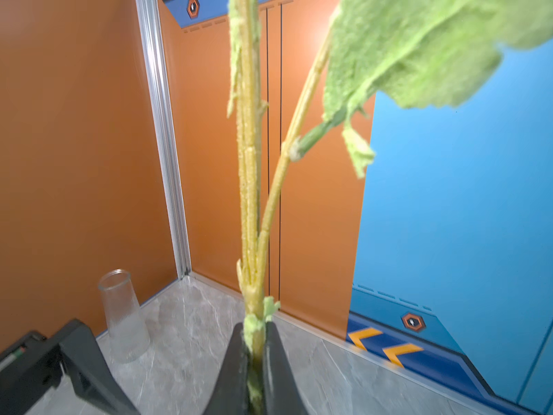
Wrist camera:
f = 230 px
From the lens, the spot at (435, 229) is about forty-nine centimetres away.
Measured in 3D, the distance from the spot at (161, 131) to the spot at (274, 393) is eighty-one centimetres.
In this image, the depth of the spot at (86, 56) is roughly fifty-two centimetres.
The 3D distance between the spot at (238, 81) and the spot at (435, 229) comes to fifty-three centimetres.
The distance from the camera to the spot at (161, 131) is seventy-two centimetres.
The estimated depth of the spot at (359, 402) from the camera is fifty-one centimetres.
